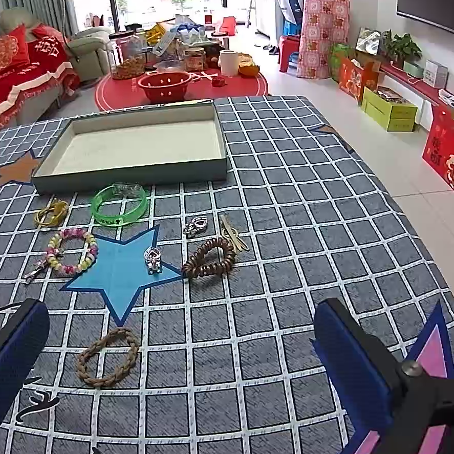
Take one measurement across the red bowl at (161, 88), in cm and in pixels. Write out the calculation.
Actual size ≈ 14.6 cm
Edge pixels: (140, 87), (187, 87)
Size in the image = 187 − 140 = 47 px
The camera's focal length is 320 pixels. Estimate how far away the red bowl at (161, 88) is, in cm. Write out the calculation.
Depth = focal length × actual size / size in the image = 320 × 14.6 / 47 = 99.4 cm
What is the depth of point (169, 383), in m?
0.228
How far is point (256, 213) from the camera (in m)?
0.373
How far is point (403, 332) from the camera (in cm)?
22.5
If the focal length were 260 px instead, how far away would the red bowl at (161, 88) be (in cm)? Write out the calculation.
Depth = focal length × actual size / size in the image = 260 × 14.6 / 47 = 80.8 cm
